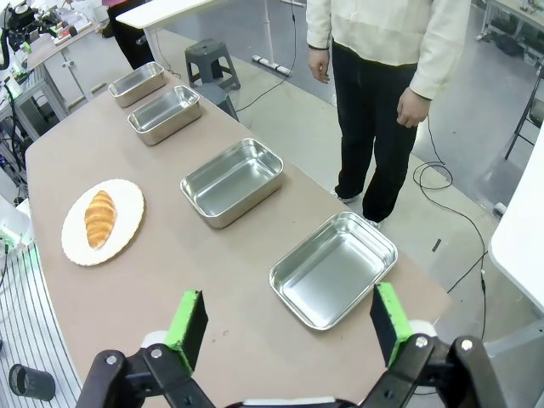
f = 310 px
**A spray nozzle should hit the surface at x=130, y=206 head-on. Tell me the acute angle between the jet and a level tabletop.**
81°.

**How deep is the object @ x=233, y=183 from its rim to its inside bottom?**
5 centimetres.

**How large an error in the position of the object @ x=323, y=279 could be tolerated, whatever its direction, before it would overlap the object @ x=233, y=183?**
13 centimetres.

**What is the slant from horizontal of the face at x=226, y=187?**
1°.

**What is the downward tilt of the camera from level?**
54°.

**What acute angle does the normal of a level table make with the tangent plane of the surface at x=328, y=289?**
89°.

